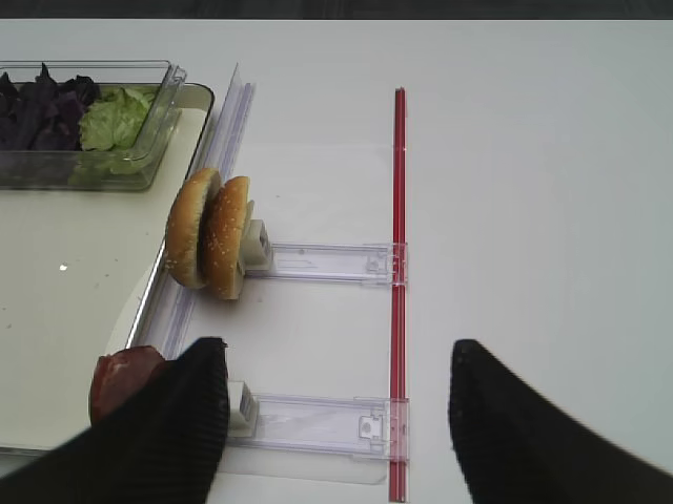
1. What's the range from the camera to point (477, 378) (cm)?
That's 9.8 cm.
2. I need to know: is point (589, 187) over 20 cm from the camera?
yes
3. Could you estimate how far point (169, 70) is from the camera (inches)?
Its depth is about 19.0 in.
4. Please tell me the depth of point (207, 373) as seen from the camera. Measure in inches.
Maybe 4.1 in.
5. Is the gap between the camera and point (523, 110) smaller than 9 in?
no
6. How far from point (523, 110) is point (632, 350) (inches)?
~9.7 in
